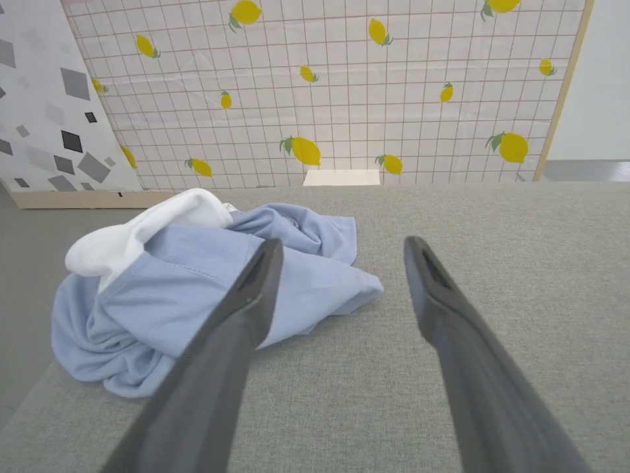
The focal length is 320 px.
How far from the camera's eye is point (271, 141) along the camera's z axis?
95.2 centimetres

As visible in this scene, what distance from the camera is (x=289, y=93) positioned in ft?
2.812

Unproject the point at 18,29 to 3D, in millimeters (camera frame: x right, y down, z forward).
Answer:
(-793, -549, 820)

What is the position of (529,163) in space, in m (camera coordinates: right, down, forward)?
(0.622, -0.211, 0.888)

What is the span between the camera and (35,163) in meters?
1.102

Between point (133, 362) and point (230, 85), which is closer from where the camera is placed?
point (133, 362)

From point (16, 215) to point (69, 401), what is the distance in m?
1.434

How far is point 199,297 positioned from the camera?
22.9 cm

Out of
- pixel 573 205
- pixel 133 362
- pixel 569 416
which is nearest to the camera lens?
pixel 569 416

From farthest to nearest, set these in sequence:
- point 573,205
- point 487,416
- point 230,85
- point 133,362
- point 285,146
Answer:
point 285,146 → point 230,85 → point 573,205 → point 133,362 → point 487,416

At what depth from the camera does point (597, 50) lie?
2.710 ft

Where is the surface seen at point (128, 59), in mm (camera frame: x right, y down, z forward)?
(-500, -474, 846)

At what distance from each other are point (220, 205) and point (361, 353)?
16.9 cm

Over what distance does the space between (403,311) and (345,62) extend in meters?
0.727

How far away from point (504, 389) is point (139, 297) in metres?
0.218

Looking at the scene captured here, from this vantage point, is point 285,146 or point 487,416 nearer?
point 487,416

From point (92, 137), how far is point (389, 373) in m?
1.157

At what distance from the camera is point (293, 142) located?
37.13 inches

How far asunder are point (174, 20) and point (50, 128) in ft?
1.864

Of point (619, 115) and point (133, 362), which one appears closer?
point (133, 362)

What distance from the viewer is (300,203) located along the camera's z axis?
1.424 ft

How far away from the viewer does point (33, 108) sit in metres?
0.964

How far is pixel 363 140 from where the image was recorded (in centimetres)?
91.2
